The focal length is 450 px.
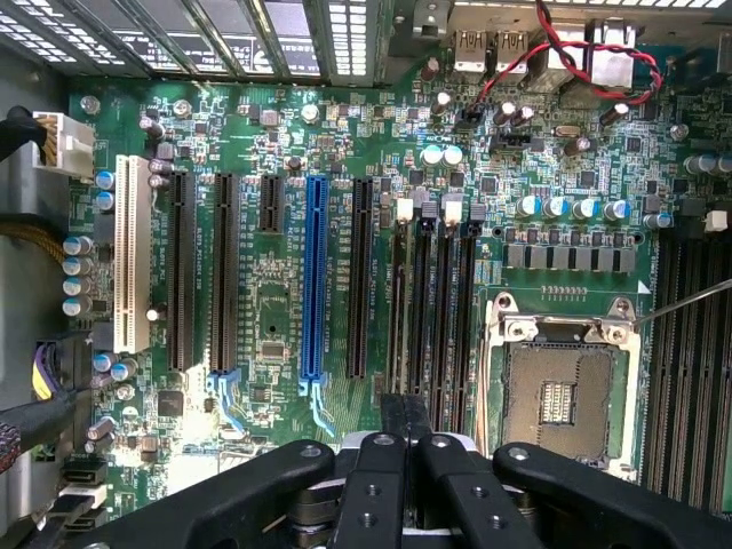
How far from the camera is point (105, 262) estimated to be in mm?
204

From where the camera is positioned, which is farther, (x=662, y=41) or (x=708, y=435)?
(x=708, y=435)

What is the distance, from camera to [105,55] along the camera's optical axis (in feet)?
0.589

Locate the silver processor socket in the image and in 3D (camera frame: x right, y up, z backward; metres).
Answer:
(561, 395), at (0.092, -0.054, -0.211)

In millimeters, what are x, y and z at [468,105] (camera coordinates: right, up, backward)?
(43, 72, -185)

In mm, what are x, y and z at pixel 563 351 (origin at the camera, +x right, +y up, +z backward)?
(93, -34, -209)

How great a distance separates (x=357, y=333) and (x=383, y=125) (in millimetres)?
95

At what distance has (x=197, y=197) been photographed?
20.4 cm

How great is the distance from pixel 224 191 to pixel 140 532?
0.149 metres

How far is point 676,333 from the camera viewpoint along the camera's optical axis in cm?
21.1

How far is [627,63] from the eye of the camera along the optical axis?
0.175m

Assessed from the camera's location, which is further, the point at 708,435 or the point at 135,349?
the point at 708,435

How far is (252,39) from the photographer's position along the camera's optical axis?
20.2cm

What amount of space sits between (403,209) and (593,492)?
0.127 m

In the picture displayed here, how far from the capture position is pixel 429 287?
0.206 metres

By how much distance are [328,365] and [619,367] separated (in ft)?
0.451

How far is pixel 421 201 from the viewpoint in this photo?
0.203 meters
